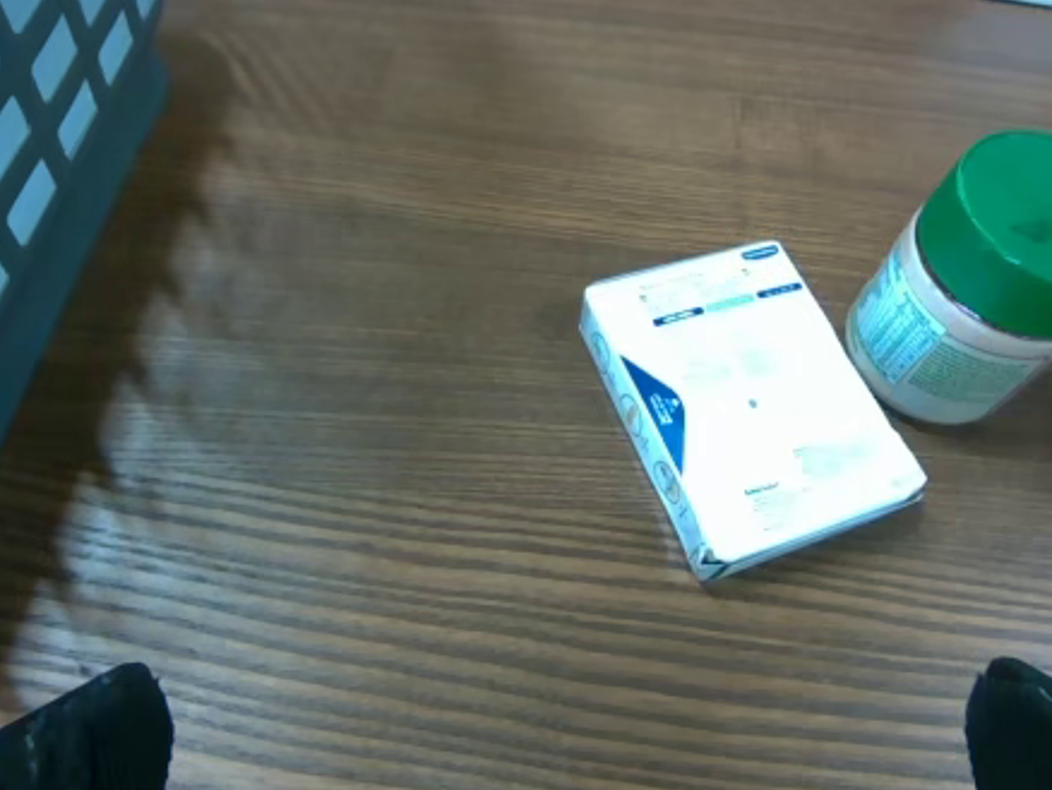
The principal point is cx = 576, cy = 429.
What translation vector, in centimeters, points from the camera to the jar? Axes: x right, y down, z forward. 13.4, -5.3, 22.6
